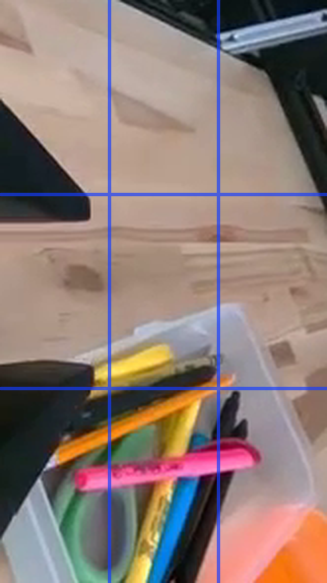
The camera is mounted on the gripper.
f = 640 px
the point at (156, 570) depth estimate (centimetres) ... 30.4
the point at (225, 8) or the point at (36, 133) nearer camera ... point at (36, 133)
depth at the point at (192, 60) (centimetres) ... 60.4
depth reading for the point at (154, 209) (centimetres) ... 44.9
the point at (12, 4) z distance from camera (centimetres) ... 40.7
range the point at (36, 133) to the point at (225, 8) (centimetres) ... 52.6
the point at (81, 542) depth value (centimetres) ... 28.5
